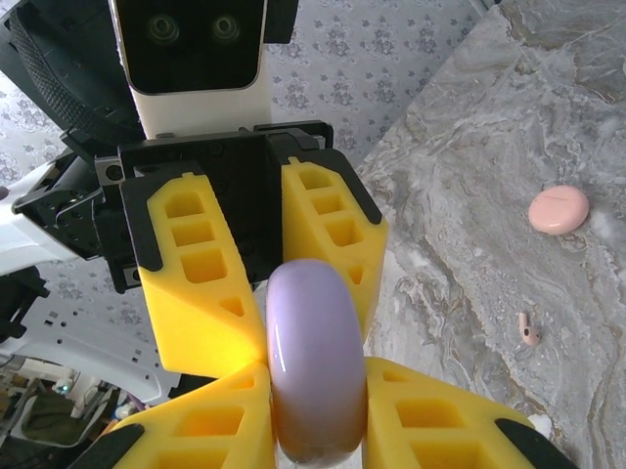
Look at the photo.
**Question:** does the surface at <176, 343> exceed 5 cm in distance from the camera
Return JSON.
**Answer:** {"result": true}

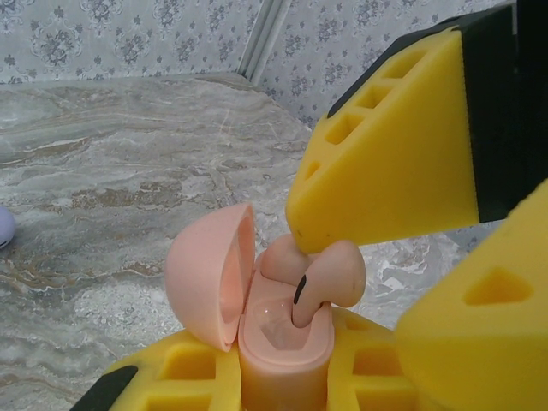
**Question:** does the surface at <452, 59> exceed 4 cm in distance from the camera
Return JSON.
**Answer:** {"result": true}

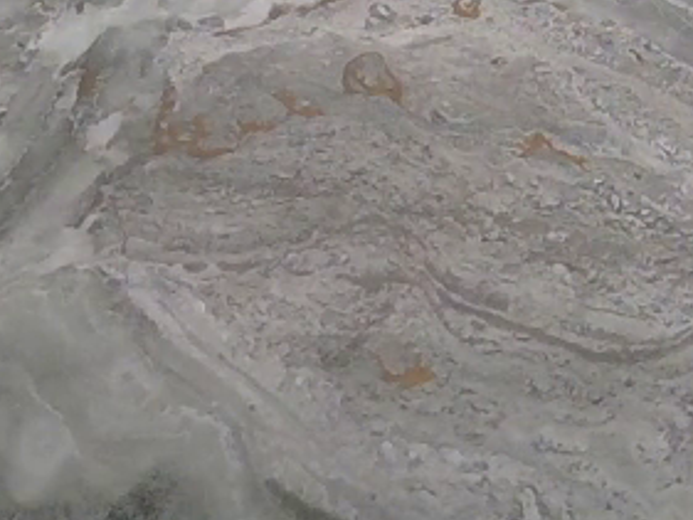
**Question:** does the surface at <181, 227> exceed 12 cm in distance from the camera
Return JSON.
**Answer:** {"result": true}

